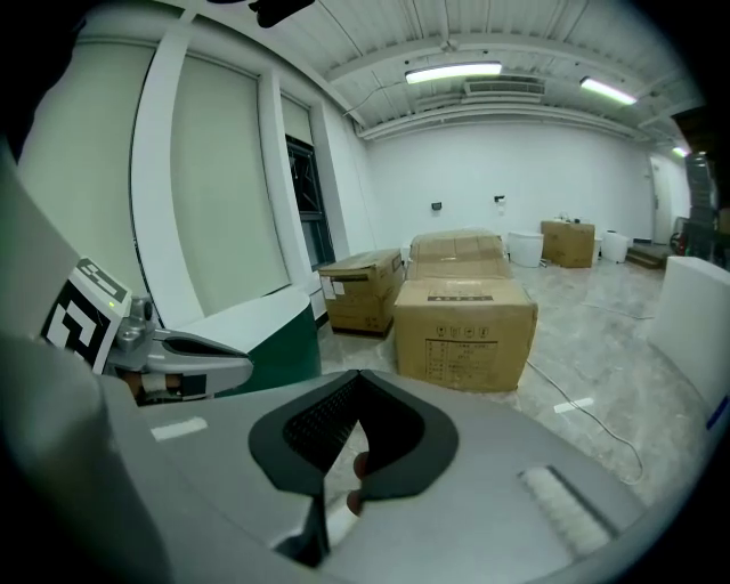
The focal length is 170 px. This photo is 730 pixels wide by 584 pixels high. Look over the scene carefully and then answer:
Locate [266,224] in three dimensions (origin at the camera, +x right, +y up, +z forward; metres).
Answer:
(-0.745, 0.477, 1.165)

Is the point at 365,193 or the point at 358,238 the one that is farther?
the point at 365,193

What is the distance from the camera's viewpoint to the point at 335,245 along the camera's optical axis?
1973 mm

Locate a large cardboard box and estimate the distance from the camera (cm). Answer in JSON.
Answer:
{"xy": [461, 326], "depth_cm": 56.7}

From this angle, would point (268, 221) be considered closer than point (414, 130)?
Yes

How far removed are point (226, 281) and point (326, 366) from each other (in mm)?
827

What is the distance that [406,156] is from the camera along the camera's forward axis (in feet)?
7.746

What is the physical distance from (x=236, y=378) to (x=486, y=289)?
0.792 m

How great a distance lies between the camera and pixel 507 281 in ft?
2.108

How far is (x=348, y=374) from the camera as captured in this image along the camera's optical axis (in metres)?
0.098

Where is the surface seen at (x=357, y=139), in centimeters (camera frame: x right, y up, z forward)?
(-10.9, 230.3, 221.3)

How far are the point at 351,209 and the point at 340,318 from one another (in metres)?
1.394

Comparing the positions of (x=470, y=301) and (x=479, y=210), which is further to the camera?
(x=479, y=210)

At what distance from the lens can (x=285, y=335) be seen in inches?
19.33

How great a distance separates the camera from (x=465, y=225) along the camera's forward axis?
7.999ft

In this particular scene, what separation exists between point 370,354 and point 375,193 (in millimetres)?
2637

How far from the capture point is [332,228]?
1918mm

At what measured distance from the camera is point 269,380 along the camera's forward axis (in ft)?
1.357
